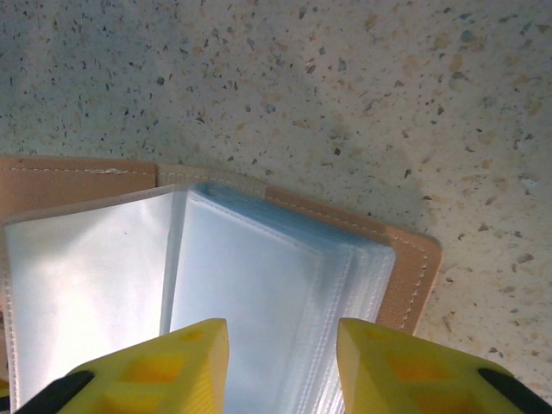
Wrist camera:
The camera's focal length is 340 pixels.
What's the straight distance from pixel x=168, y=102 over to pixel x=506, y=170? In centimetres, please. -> Approximately 11.7 cm
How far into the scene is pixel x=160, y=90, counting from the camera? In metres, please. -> Approximately 0.133 m
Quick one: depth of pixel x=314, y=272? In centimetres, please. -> Approximately 9.7 cm
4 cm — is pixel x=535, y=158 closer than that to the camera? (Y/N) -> N
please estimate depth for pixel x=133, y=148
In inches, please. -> Approximately 5.7 in
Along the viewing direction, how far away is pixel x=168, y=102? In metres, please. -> Approximately 0.132 m
